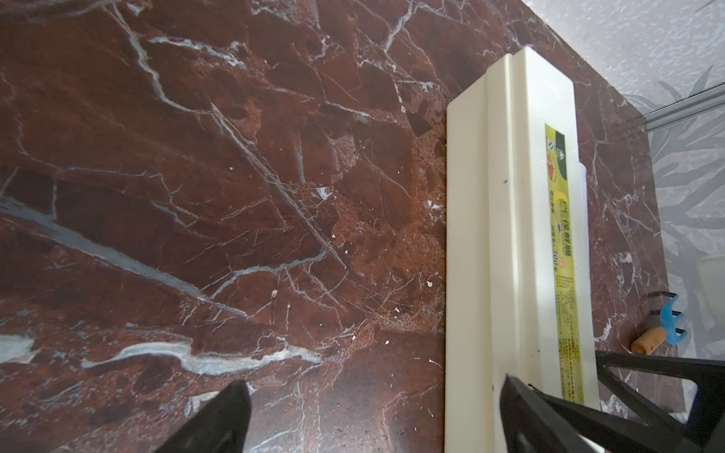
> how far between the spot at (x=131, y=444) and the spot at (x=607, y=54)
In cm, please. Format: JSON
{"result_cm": 82.2}
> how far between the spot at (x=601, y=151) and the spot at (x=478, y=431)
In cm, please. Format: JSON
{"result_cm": 51.3}
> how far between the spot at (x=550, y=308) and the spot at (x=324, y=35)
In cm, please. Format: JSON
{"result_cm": 27.1}
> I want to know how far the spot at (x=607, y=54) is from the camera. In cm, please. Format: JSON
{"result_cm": 53.2}
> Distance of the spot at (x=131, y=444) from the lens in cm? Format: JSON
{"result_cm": 14.8}
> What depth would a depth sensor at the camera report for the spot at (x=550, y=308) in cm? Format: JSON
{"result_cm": 19.2}
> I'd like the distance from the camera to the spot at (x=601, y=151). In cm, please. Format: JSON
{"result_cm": 48.4}
